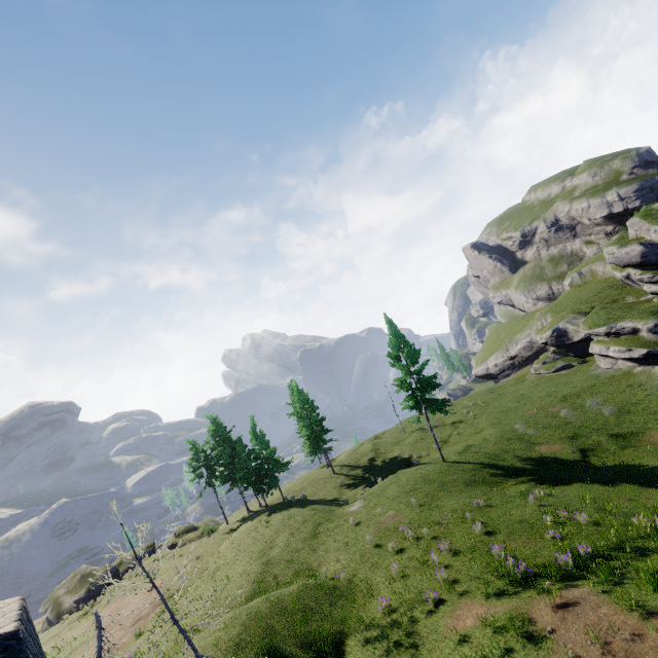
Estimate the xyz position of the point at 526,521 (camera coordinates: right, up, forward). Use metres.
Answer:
(11.51, -11.22, 19.14)

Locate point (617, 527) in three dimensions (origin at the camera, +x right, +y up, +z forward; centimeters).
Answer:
(1389, -959, 1585)

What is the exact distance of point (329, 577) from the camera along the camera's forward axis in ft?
67.4

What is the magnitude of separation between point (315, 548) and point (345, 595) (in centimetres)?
716

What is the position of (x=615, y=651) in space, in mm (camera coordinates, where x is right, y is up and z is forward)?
(8526, -9598, 9797)

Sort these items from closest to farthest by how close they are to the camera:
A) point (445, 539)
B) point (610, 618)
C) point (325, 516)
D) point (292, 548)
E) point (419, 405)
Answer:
point (610, 618) < point (445, 539) < point (292, 548) < point (325, 516) < point (419, 405)

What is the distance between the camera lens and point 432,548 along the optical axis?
63.6 feet

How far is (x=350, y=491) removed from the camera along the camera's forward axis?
37.4m

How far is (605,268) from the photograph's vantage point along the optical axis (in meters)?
49.9

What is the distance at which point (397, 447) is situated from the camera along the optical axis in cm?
4441

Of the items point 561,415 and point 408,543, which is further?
point 561,415

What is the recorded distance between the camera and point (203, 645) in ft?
53.0

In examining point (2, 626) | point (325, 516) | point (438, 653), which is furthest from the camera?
point (325, 516)

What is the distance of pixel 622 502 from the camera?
19438 millimetres

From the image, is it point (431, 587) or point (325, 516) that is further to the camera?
point (325, 516)

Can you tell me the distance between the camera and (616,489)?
21.0m

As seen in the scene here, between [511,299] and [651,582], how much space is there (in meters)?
69.5

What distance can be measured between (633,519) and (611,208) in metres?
57.6

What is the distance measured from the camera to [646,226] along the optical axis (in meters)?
36.7

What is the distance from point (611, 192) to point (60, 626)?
334ft

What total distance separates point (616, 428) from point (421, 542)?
2186 cm

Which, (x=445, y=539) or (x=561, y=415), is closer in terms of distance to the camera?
(x=445, y=539)

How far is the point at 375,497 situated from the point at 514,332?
41.3 m
